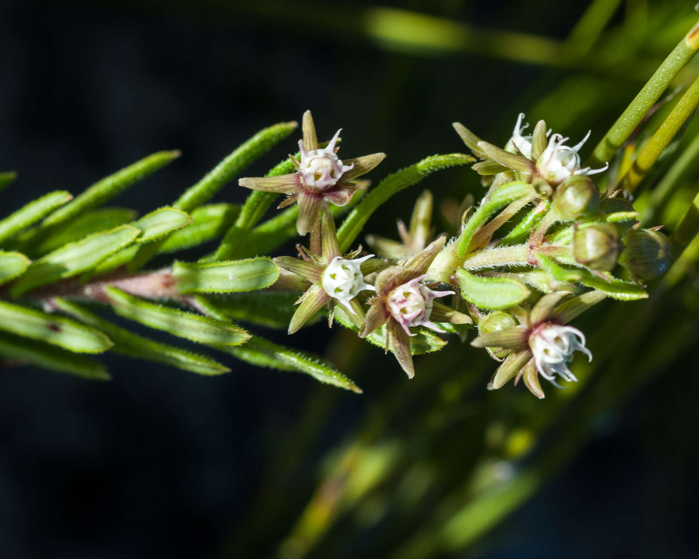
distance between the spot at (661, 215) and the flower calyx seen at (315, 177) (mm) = 30
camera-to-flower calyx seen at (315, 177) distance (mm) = 57
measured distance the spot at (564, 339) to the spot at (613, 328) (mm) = 27
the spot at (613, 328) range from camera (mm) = 79
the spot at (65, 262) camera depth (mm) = 67
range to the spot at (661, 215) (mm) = 69
